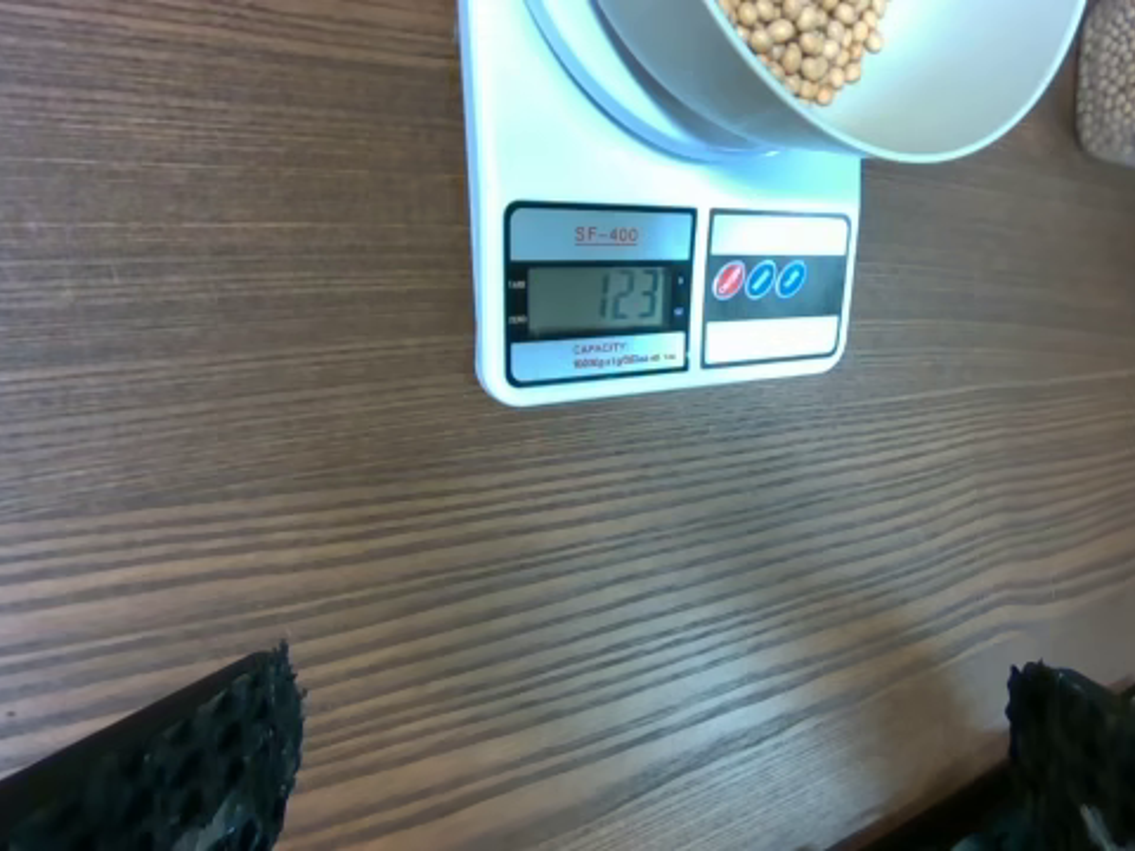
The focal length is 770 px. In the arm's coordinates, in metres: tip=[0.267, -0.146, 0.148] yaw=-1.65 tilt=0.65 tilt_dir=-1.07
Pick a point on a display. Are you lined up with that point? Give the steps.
Display: at (585, 296)
Going straight down, the gripper lands at: (382, 481)
Offset right in the picture ≈ 0.059 m
Offset up in the picture ≈ 0.057 m
Picture right, in the arm's axes = (cos(yaw), sin(yaw)) = (cos(-1.65), sin(-1.65)) = (-0.079, -0.997)
Picture up, in the arm's axes = (-sin(yaw), cos(yaw)) = (0.997, -0.079)
Move = offset right × picture right + offset up × picture up = 0.059 × (-0.079, -0.997) + 0.057 × (0.997, -0.079) = (0.052, -0.063) m
Target = tip + move = (0.267, -0.146) + (0.052, -0.063) = (0.319, -0.209) m
Length of the move = √(0.052² + (-0.063)²) = 0.082 m
Lined up (within 0.02 m)? 0.082 ≥ 0.02, so no
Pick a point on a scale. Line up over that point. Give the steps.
Scale: at (663, 232)
Going straight down, the gripper lands at: (382, 481)
Offset right in the picture ≈ 0.086 m
Offset up in the picture ≈ 0.078 m
Picture right, in the arm's axes = (cos(yaw), sin(yaw)) = (cos(-1.65), sin(-1.65)) = (-0.079, -0.997)
Picture up, in the arm's axes = (-sin(yaw), cos(yaw)) = (0.997, -0.079)
Move = offset right × picture right + offset up × picture up = 0.086 × (-0.079, -0.997) + 0.078 × (0.997, -0.079) = (0.071, -0.092) m
Target = tip + move = (0.267, -0.146) + (0.071, -0.092) = (0.338, -0.238) m
Length of the move = √(0.071² + (-0.092)²) = 0.116 m
Lined up to begin with (within 0.02 m)? 0.116 ≥ 0.02, so no
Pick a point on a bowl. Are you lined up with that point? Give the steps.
Bowl: at (963, 69)
Going straight down, the gripper lands at: (382, 481)
Offset right in the picture ≈ 0.158 m
Offset up in the picture ≈ 0.127 m
Picture right, in the arm's axes = (cos(yaw), sin(yaw)) = (cos(-1.65), sin(-1.65)) = (-0.079, -0.997)
Picture up, in the arm's axes = (-sin(yaw), cos(yaw)) = (0.997, -0.079)
Move = offset right × picture right + offset up × picture up = 0.158 × (-0.079, -0.997) + 0.127 × (0.997, -0.079) = (0.114, -0.168) m
Target = tip + move = (0.267, -0.146) + (0.114, -0.168) = (0.381, -0.314) m
Length of the move = √(0.114² + (-0.168)²) = 0.203 m
Lined up (within 0.02 m)? 0.203 ≥ 0.02, so no
